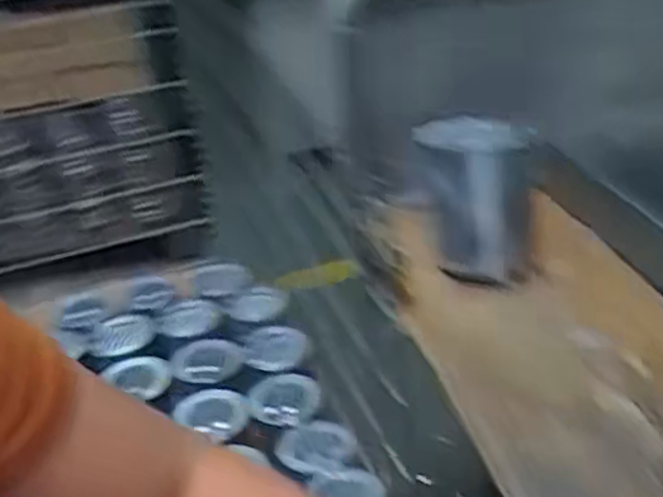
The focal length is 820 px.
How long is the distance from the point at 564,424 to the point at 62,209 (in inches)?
66.20

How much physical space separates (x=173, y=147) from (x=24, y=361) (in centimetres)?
146.4

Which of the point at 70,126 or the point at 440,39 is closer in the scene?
the point at 440,39

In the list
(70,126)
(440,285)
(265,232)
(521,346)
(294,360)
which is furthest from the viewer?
(70,126)

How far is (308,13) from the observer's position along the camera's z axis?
0.895 metres

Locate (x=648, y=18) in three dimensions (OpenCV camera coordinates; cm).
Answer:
(28.2, -20.5, 72.1)

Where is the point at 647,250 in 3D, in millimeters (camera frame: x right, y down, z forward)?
(269, 2, 690)

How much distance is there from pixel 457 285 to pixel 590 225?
154 mm

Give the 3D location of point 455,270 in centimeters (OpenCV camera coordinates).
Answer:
(10.9, 2.0, 71.5)

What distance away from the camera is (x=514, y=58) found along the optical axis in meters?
0.829

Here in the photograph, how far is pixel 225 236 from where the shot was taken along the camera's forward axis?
5.723 ft

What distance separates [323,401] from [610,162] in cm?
47.3

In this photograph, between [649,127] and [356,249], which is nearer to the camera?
[356,249]

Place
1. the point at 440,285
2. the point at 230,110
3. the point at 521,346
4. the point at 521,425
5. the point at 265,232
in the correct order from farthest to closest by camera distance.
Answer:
1. the point at 265,232
2. the point at 230,110
3. the point at 440,285
4. the point at 521,346
5. the point at 521,425

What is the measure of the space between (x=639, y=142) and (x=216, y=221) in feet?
3.262

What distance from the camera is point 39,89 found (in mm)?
1551

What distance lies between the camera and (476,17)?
742mm

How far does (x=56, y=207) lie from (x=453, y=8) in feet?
4.931

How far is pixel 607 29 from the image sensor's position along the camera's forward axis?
73.9 cm

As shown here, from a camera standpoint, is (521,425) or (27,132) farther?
(27,132)

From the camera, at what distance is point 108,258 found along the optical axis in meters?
1.967

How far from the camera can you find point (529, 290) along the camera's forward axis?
2.259 feet

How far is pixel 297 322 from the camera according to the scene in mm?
1100
